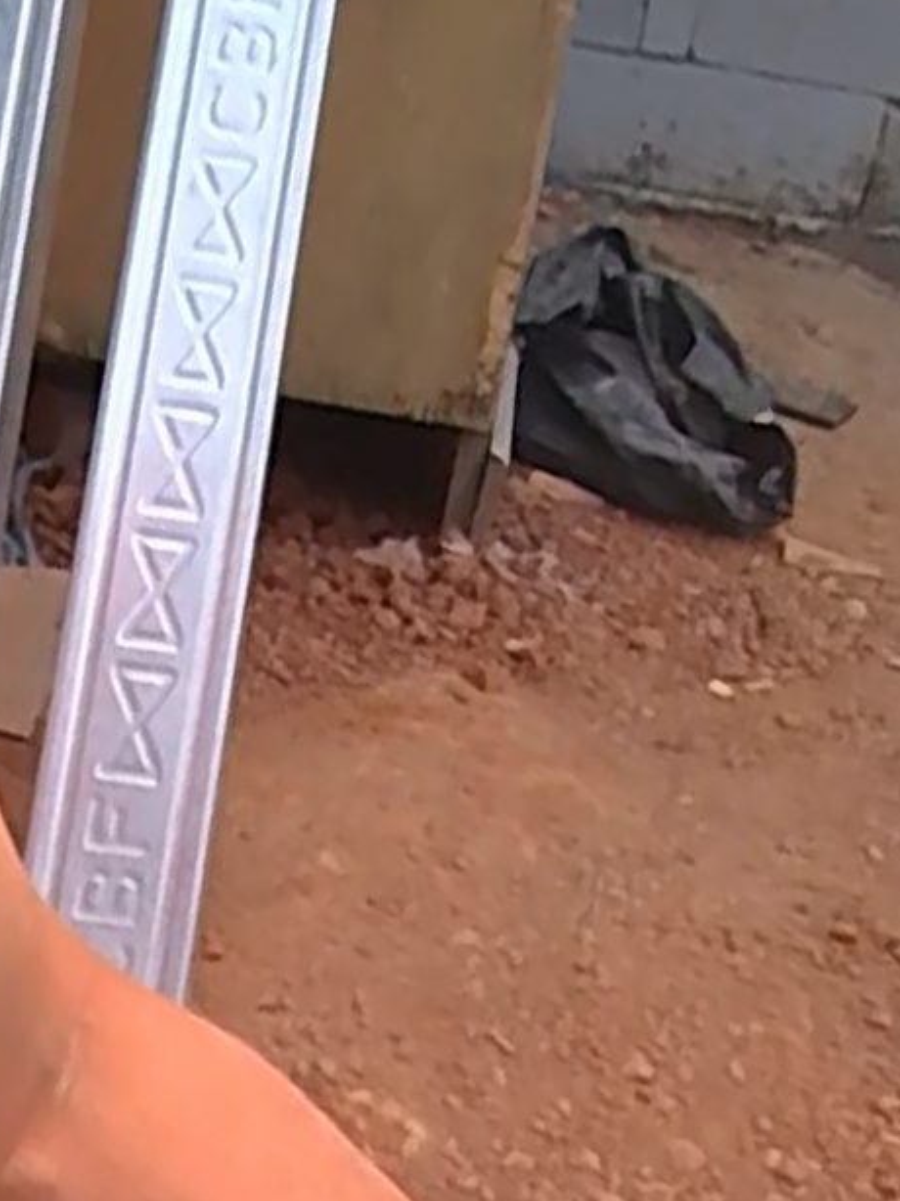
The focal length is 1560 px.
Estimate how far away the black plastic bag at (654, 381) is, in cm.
133.6
